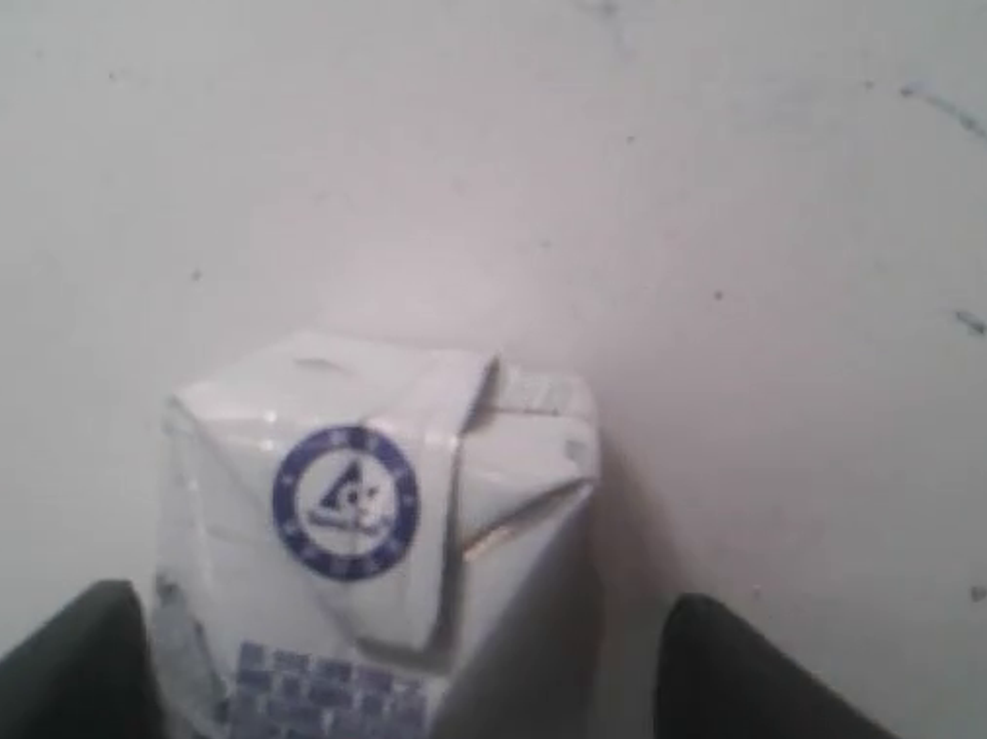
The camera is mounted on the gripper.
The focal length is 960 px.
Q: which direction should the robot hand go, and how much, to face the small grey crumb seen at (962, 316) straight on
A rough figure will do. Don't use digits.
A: three inches to the right / two inches up
